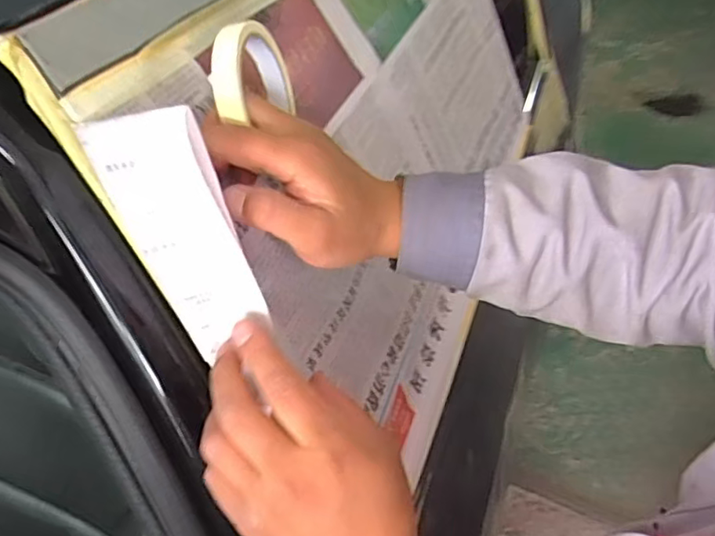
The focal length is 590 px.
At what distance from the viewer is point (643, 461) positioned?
1.618 m

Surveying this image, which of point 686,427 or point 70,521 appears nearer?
point 70,521

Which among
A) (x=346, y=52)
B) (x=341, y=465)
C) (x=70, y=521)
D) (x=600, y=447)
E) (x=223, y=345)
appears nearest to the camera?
(x=341, y=465)

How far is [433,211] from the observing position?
0.377 m

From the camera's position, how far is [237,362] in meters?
0.324

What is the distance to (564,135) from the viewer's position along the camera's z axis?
113.3 cm

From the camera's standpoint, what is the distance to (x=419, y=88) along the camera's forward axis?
25.00 inches

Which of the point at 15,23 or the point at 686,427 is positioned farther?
the point at 686,427

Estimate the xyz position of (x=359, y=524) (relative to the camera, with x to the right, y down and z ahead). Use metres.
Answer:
(0.001, 0.131, 0.303)

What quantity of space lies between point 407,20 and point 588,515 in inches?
52.01

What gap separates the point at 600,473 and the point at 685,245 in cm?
144.6

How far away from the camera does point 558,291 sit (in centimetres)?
38.5

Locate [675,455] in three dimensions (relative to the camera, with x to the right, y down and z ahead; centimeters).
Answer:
(86.9, 51.3, 161.9)

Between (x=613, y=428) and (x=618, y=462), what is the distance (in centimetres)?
10.2

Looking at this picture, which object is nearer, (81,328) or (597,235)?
(81,328)

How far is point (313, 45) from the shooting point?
1.660 ft

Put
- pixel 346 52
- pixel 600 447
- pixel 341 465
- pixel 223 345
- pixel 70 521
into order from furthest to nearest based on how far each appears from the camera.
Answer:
pixel 600 447, pixel 70 521, pixel 346 52, pixel 223 345, pixel 341 465

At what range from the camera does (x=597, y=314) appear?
1.306ft

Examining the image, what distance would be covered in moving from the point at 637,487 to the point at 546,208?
1473 millimetres

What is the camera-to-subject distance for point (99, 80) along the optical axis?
0.327 m

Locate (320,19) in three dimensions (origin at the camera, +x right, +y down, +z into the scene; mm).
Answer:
(-33, -219, 520)

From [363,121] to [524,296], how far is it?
0.778ft

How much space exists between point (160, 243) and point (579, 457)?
159.4 centimetres
